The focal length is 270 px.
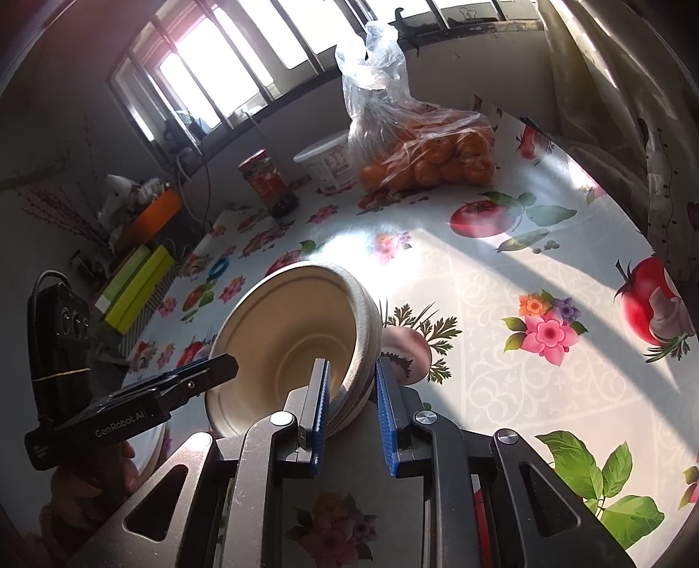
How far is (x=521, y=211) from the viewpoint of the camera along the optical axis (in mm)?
214

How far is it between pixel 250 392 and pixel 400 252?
0.605 ft

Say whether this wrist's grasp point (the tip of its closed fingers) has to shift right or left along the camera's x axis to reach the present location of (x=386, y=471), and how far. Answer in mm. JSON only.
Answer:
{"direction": "right", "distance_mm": 20}

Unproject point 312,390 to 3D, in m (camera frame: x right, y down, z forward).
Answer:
(-0.013, 0.034, 0.094)

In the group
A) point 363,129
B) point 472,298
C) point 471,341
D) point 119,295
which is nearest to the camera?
point 471,341

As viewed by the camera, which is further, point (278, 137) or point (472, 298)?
point (278, 137)

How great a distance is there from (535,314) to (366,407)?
0.128 m

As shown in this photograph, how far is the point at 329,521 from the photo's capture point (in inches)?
4.68

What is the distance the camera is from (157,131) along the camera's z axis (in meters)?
0.577

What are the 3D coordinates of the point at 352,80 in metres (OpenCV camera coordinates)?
(0.004, -0.223, 0.210)

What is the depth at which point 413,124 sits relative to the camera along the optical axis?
302 millimetres

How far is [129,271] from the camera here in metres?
0.553

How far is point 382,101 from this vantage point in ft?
0.937

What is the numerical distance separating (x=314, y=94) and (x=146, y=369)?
0.648 m

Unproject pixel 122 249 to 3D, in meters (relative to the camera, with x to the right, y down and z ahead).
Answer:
(-0.686, -0.145, 0.589)

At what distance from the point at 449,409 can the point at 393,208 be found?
0.842ft

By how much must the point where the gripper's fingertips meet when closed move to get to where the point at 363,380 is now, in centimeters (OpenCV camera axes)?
(0.5, 0.2, -0.8)

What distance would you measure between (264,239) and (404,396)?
1.433 ft

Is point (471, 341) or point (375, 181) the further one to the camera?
point (375, 181)

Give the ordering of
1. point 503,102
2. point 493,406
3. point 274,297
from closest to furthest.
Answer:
point 493,406, point 274,297, point 503,102

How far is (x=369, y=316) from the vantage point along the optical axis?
134 millimetres

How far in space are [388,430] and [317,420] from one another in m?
0.023

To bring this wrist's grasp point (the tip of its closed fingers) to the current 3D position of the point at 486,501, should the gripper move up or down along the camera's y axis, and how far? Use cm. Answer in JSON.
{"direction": "down", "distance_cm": 2.6}

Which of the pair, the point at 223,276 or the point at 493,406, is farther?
the point at 223,276

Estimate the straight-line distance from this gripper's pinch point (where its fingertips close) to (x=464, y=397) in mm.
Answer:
70

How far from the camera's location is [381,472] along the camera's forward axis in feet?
0.430

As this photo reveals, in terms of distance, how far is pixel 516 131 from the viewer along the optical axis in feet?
0.902
